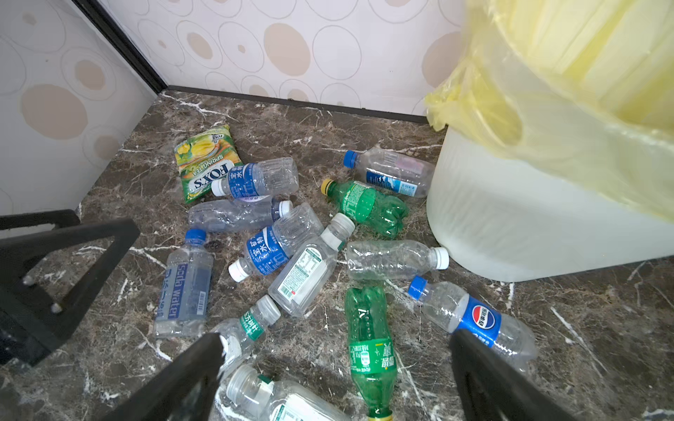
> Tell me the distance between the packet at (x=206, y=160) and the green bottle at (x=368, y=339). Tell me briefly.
They're about 0.448 m apart.
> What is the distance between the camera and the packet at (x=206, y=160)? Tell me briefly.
It's roughly 0.498 m from the lens.
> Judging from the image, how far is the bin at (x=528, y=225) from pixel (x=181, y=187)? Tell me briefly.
That's roughly 0.595 m.
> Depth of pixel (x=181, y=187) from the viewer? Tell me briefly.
0.512 m or so.
